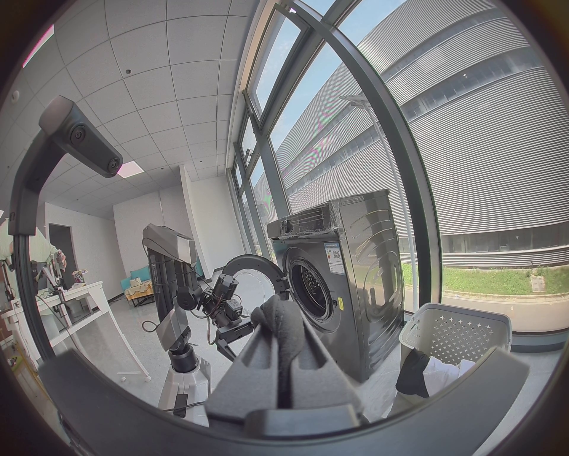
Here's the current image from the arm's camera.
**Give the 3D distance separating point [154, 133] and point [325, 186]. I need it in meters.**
That's roughly 3.22 meters.

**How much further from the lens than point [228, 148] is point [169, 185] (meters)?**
0.70 meters, approximately.

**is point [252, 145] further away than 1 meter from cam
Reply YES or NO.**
YES

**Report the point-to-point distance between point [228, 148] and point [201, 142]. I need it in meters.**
It comes to 0.77 meters.

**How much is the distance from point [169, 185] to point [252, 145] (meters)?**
~3.65 meters

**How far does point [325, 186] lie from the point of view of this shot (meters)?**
Somewhere near 1.25 meters.

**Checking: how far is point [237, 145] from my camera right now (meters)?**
Approximately 3.49 meters.

